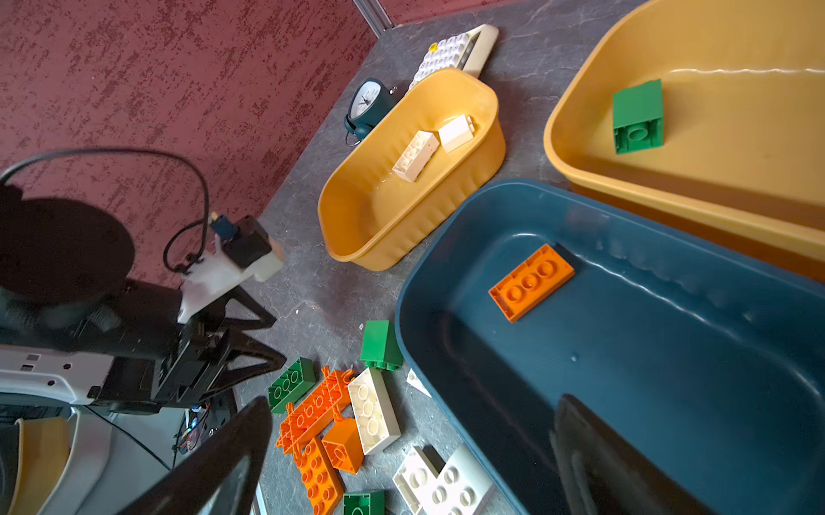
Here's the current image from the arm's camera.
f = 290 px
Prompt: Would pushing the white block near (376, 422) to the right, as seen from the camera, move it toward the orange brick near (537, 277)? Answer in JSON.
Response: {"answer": "yes"}

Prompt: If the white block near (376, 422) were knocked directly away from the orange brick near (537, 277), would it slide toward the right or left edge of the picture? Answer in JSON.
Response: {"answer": "left"}

